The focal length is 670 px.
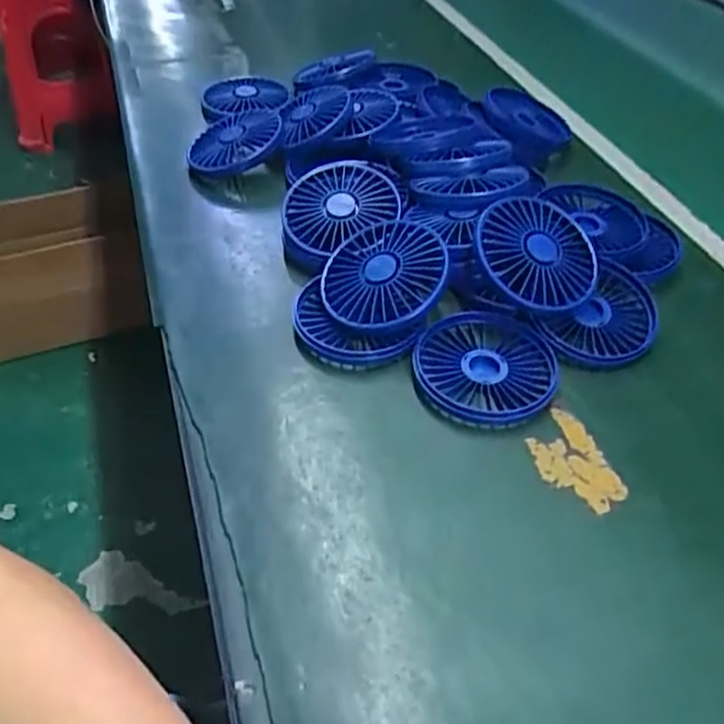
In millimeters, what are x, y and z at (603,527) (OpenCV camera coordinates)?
(127, 87, 352)

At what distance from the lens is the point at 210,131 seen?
0.595 meters

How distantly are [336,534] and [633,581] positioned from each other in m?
0.149

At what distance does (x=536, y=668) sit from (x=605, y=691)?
0.030 m

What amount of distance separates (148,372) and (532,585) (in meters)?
1.100

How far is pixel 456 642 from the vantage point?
0.309 m

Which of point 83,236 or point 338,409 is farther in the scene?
point 83,236

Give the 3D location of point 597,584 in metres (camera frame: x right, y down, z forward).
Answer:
(0.116, 0.109, 0.329)

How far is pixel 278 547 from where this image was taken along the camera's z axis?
33.8 centimetres

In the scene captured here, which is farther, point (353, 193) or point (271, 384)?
point (353, 193)

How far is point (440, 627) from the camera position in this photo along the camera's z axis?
314 millimetres

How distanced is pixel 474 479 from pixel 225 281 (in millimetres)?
229

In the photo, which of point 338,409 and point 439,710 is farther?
point 338,409

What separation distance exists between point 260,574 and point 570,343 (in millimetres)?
241

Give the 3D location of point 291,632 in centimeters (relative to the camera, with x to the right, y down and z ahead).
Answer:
(-3.3, 12.5, 31.0)

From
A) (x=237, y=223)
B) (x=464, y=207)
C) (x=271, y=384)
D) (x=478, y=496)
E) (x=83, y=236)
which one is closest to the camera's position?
(x=478, y=496)

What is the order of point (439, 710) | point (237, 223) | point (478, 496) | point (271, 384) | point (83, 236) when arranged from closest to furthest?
point (439, 710) < point (478, 496) < point (271, 384) < point (237, 223) < point (83, 236)

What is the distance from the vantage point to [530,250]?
43.9 centimetres

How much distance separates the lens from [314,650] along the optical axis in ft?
1.000

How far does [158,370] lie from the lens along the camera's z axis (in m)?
1.291

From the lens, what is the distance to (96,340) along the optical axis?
1347 millimetres

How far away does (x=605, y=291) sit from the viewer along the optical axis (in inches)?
18.02

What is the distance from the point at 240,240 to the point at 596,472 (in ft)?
0.998
